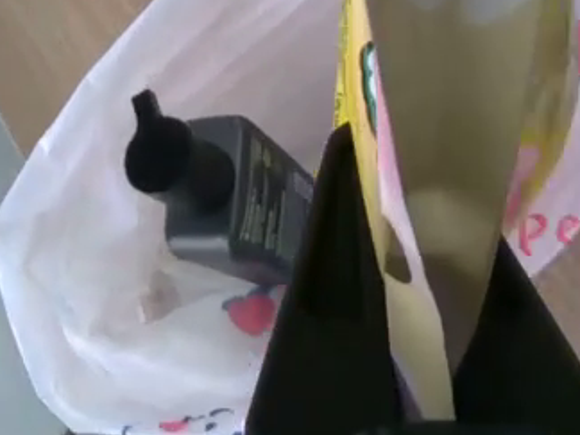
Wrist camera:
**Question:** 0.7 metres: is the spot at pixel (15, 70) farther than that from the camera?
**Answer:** nope

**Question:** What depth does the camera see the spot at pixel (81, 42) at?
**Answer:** 0.437 metres

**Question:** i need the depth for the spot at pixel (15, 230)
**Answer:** 0.291 metres

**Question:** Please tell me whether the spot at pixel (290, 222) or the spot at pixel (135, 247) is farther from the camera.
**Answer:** the spot at pixel (135, 247)

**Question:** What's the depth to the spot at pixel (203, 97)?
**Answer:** 0.308 metres

